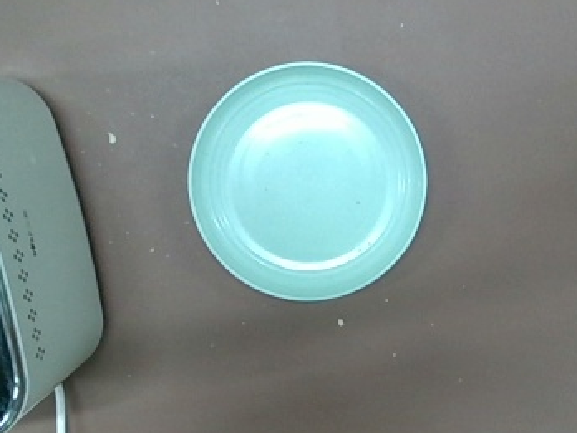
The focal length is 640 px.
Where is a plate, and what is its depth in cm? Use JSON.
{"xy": [307, 173], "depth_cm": 55.3}
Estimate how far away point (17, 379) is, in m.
0.396
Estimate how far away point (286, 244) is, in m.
0.560
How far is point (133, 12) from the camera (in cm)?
53.3
